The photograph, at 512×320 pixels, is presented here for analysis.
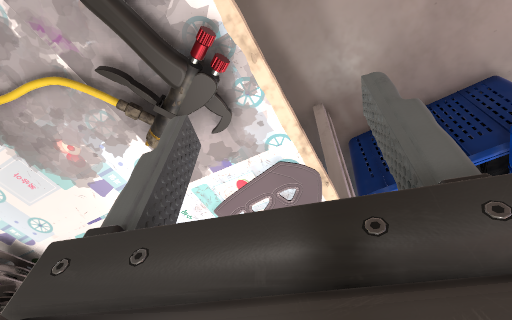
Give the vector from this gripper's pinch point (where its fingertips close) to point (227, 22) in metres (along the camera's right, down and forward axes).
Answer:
(-0.039, -0.121, 0.169)

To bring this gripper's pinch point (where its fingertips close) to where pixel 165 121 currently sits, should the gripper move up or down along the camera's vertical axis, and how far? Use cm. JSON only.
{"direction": "up", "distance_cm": 2.3}

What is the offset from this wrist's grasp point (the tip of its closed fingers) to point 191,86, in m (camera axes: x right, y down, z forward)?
(-0.080, -0.059, 0.187)

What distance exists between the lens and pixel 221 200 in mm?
483

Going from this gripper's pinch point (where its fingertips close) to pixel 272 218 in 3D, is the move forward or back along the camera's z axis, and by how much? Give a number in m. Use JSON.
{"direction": "back", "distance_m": 0.085}

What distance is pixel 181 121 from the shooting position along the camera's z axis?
0.485 feet

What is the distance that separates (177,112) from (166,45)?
0.075 metres

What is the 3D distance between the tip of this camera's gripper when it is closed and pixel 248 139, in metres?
0.260

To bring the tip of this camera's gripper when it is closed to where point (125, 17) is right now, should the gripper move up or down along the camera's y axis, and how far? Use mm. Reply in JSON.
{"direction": "up", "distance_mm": 116}

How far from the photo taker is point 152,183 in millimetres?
113

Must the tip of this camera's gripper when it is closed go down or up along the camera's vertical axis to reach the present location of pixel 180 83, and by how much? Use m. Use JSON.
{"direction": "up", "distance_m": 0.061}

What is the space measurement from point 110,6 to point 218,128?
166 millimetres

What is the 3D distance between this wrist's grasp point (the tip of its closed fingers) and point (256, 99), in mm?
229

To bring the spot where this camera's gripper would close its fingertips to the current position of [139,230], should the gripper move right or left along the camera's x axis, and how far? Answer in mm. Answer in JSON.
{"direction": "left", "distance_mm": 37}

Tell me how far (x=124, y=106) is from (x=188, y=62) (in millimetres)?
101

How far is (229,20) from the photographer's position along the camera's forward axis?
1.046ft

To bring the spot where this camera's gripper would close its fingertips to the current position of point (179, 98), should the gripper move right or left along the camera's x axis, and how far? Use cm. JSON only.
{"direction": "left", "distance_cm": 9.6}

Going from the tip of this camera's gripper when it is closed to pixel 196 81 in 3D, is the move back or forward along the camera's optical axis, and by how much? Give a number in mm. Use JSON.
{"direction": "forward", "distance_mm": 183}

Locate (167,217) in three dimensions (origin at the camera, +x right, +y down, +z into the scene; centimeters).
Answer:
(-3.4, 2.2, 11.6)

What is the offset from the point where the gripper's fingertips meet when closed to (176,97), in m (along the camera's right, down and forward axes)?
(-0.099, -0.048, 0.194)
